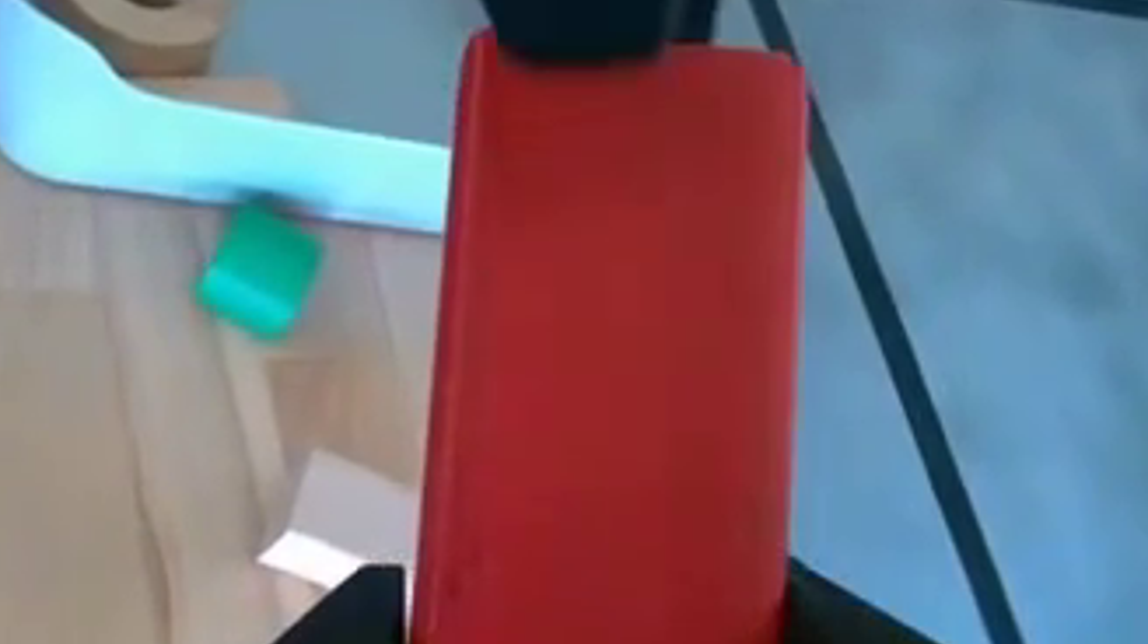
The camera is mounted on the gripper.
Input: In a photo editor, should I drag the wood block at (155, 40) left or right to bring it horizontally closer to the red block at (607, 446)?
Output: right
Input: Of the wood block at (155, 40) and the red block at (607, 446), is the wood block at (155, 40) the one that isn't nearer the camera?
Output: yes
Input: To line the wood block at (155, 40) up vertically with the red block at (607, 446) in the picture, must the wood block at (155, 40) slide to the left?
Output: no
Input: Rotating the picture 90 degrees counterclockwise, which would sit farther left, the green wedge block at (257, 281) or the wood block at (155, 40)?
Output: the wood block
